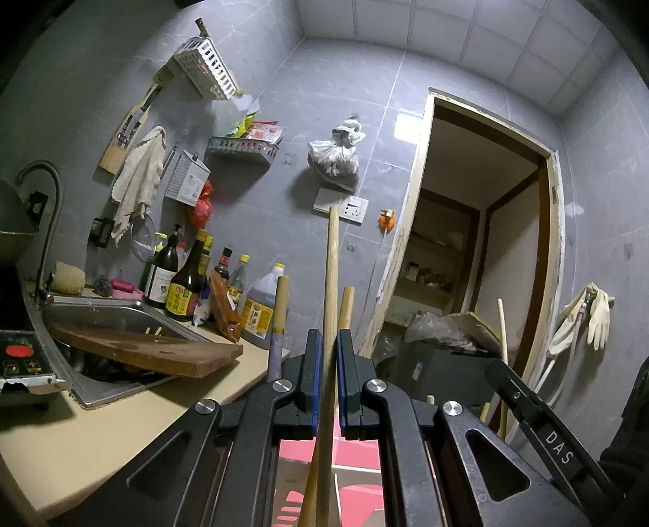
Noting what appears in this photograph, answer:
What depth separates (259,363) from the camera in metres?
0.557

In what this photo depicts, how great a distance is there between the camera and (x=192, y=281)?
0.626 meters

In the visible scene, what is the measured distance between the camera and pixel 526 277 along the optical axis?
108.7cm

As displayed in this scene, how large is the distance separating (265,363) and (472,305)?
5.789 ft

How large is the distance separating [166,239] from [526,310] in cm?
167.7

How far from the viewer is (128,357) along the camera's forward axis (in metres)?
0.246

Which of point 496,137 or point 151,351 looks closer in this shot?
point 151,351

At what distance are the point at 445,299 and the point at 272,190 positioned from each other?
176.1cm

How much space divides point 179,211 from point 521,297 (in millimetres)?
1716

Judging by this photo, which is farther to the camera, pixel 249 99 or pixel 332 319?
pixel 249 99

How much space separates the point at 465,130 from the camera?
46.71 inches

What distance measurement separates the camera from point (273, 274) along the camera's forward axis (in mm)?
732

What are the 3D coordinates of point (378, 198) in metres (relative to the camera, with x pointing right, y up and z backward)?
(0.176, 0.254, -0.799)

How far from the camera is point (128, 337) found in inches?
13.99

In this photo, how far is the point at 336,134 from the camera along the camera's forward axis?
29.45 inches

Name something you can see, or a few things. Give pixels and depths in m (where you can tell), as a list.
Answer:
- thick wooden handle [332, 268]: 0.147 m
- counter [101, 438]

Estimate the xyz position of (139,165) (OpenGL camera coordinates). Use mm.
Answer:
(-503, 292, -484)

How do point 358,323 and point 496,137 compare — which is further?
point 496,137
